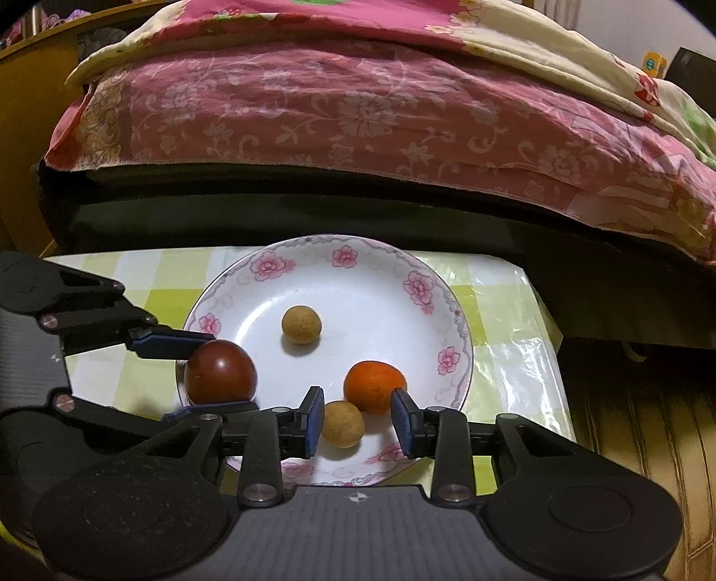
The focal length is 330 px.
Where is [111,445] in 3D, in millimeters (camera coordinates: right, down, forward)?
(-90, 47, 88)

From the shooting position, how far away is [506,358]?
22.6cm

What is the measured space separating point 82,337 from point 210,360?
0.071m

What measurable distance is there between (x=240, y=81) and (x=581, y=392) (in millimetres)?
691

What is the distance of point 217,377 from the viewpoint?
6.29 inches

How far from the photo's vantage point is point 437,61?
0.658 ft

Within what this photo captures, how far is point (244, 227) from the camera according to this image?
289mm

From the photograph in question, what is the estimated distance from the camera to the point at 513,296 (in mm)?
258

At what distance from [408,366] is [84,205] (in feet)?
1.260

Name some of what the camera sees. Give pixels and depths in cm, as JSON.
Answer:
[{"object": "pink floral cover", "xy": [358, 112], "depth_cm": 21.9}, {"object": "small tan fruit", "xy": [343, 423], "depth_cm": 16.3}, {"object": "green-and-white checked cloth", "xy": [505, 322], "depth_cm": 24.4}, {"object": "dark red round fruit", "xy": [219, 372], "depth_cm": 16.1}, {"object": "orange fruit", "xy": [375, 387], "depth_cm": 17.3}]

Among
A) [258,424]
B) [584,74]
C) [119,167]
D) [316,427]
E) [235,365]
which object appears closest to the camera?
[258,424]

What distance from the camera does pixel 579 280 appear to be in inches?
11.64

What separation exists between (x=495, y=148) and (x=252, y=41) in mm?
228

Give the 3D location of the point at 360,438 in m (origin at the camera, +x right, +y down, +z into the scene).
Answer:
(0.000, 0.071, 0.180)

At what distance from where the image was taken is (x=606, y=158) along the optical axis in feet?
0.673

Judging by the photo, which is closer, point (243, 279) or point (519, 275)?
point (243, 279)

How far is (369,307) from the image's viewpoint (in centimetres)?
24.5

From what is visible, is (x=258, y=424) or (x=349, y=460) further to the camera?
(x=349, y=460)
